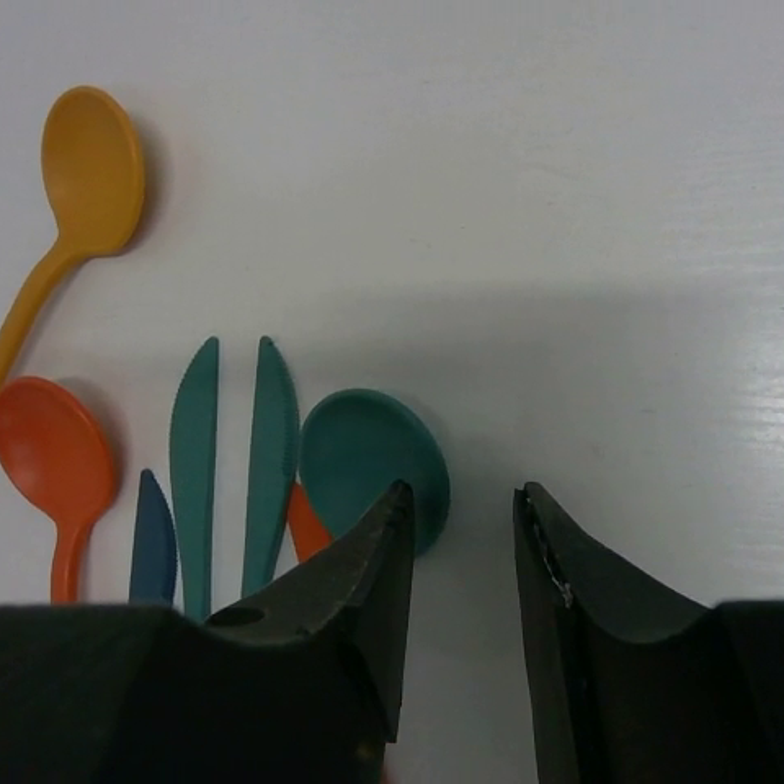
### Which side should I shove the orange spoon at (54, 449) from, left or right, so it slides out of the frame across the closer side edge?
Right.

### With the camera turned upside down around its lens axis, which side of the teal spoon at (371, 458) would the orange spoon at (54, 449) be on, right or left?
Right.

